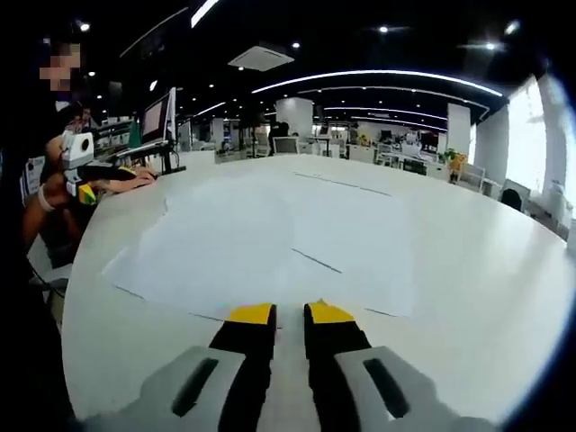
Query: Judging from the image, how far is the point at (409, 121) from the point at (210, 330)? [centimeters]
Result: That's roughly 656.9 cm.
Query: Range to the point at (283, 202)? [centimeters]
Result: It's about 33.3 cm away.
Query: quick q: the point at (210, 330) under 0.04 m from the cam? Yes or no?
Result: No.
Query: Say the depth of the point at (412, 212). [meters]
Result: The depth is 0.301 m.
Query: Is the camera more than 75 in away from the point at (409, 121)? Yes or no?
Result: Yes.
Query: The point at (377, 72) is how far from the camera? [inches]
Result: 104.7 in.
